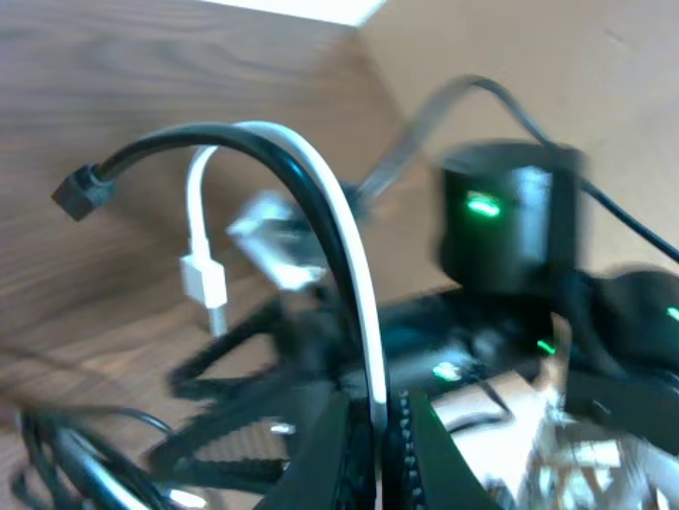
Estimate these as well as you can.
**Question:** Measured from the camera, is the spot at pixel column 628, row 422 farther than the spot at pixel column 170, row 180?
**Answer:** no

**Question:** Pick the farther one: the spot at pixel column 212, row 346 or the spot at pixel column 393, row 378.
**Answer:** the spot at pixel column 212, row 346

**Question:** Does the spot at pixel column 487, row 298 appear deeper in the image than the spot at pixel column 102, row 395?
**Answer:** no

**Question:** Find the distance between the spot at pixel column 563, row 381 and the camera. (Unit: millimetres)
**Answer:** 210mm

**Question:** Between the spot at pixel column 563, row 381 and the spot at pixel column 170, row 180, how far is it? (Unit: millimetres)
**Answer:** 383mm

